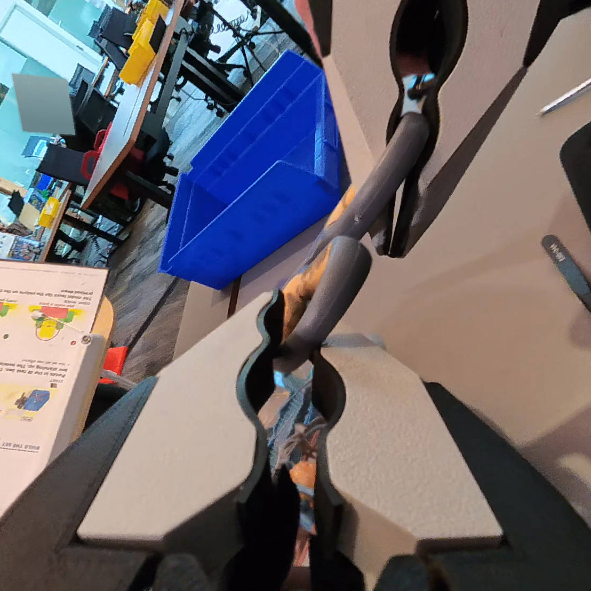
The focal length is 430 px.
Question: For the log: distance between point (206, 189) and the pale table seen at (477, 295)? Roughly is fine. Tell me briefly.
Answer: ~56 centimetres

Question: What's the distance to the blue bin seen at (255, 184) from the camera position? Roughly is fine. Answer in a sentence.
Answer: The blue bin seen at (255, 184) sits about 50 centimetres away.

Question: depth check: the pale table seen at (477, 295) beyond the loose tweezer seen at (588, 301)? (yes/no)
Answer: yes

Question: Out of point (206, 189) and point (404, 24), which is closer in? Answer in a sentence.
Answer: Point (404, 24) is closest.

